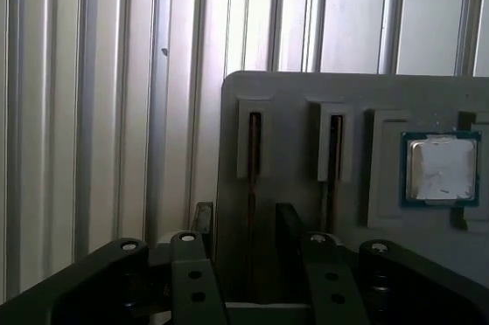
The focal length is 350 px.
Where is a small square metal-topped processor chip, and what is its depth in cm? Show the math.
Position in the image: (440, 161)
Endpoints: (401, 169), (477, 169)
Apparent size = 477 - 401 = 76 px
Actual size ≈ 3.4 cm
Distance from the camera = focal length · actual size / apparent size = 350 · 3.4 / 76 = 15.7 cm
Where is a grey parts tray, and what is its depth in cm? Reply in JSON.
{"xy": [373, 108], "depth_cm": 16.8}
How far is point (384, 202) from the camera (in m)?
0.17
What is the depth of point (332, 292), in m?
0.08
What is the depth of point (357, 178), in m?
0.17
